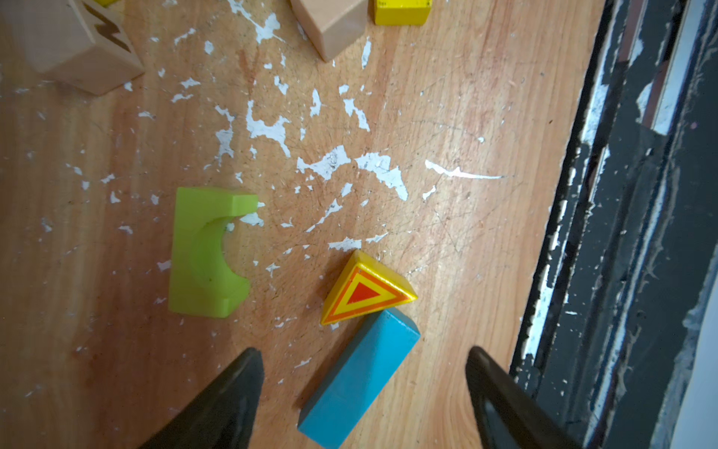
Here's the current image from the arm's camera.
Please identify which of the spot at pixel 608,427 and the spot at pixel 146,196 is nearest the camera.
The spot at pixel 146,196, by the look of it.
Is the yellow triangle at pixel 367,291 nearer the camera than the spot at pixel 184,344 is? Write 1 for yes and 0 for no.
1
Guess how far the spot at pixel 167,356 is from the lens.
About 158 mm.
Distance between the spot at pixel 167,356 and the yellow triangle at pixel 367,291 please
136 mm
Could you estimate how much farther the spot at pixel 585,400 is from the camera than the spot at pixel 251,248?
Looks like 28 mm.
